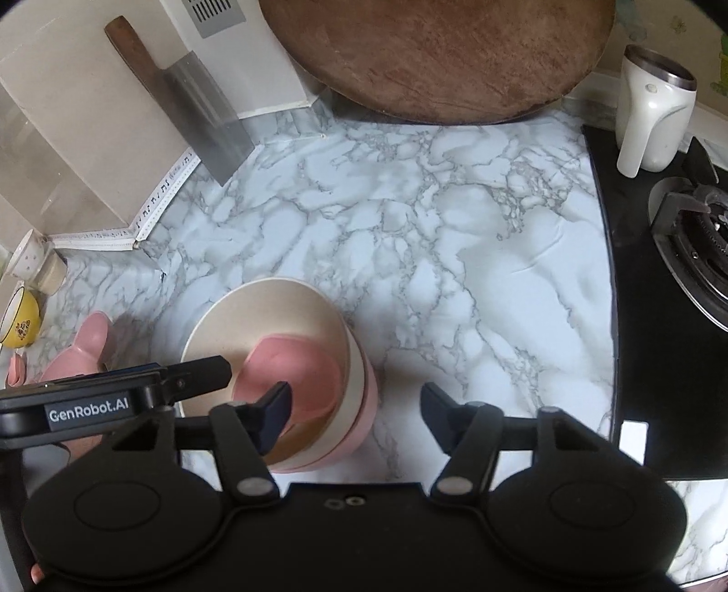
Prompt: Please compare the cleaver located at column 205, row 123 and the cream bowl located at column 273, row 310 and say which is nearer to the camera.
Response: The cream bowl.

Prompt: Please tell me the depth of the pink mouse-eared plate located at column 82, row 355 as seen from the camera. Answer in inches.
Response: 11.7 in.

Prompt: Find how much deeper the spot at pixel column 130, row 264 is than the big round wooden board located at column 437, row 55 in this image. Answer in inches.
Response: 4.8 in.

